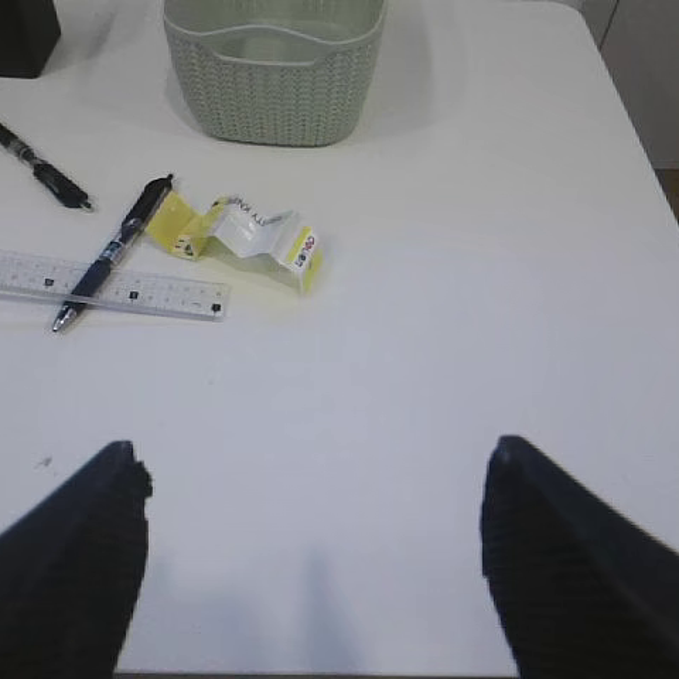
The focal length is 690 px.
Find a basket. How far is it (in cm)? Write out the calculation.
Position in the image: (275, 71)
Endpoints: (177, 73), (372, 73)
Size in pixels = 372 − 177 = 195 px
Physical size ≈ 13.6 cm
Depth = focal length × physical size / size in pixels = 690 × 13.6 / 195 = 48.1 cm
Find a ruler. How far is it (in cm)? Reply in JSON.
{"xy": [17, 275], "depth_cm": 41.7}
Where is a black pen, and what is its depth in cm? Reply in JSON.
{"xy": [48, 176], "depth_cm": 48.6}
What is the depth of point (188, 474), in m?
0.359
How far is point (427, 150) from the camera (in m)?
0.529
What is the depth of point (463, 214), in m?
0.487
